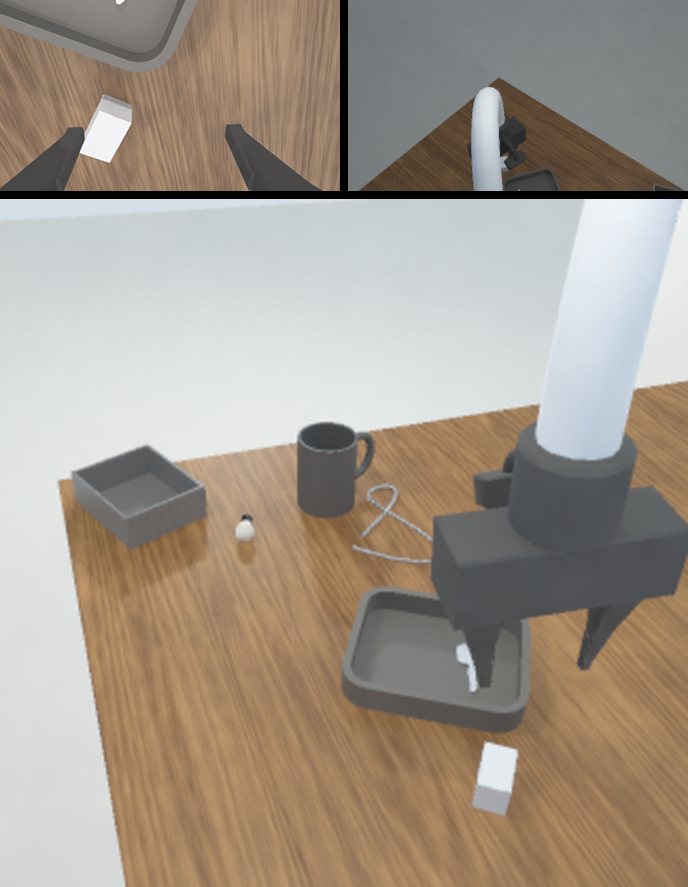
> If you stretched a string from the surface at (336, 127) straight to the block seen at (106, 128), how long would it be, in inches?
8.5
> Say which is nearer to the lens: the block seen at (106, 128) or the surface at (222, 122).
block seen at (106, 128)
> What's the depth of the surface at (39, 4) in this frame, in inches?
6.4
